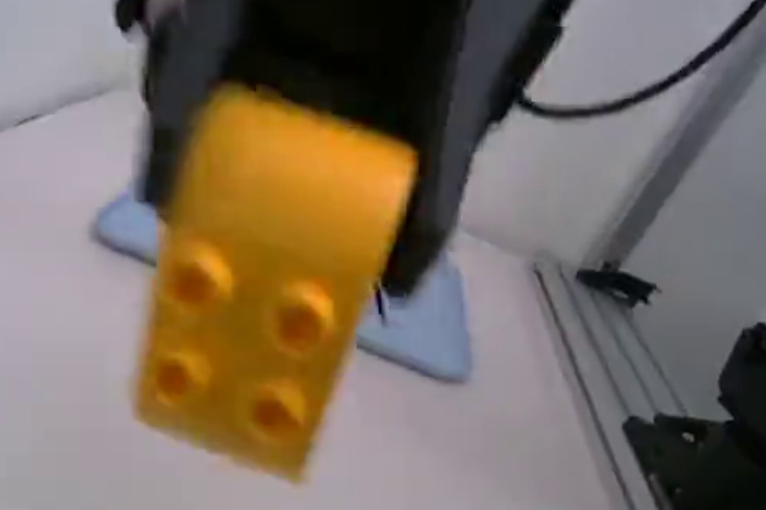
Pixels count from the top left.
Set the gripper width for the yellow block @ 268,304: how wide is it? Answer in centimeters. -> Around 3.0 cm across.
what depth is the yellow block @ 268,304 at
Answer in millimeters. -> It's roughly 86 mm from the lens.
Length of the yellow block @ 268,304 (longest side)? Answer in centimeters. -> I'd guess 5.5 cm.
